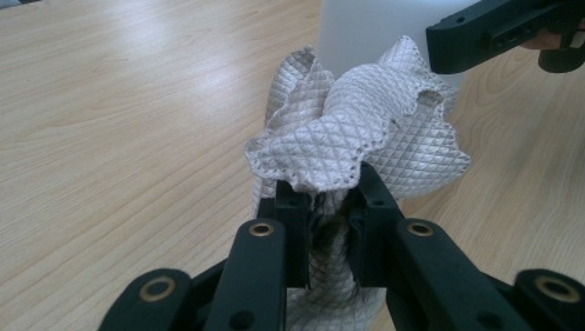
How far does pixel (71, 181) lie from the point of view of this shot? 194 mm.
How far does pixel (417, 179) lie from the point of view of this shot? 105 mm.
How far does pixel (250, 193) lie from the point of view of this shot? 196 mm.
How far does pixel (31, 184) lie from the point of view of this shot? 190 mm.
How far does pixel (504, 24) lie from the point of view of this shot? 114 mm.
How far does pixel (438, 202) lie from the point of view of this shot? 201 mm.
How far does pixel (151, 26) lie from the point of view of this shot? 333 mm.
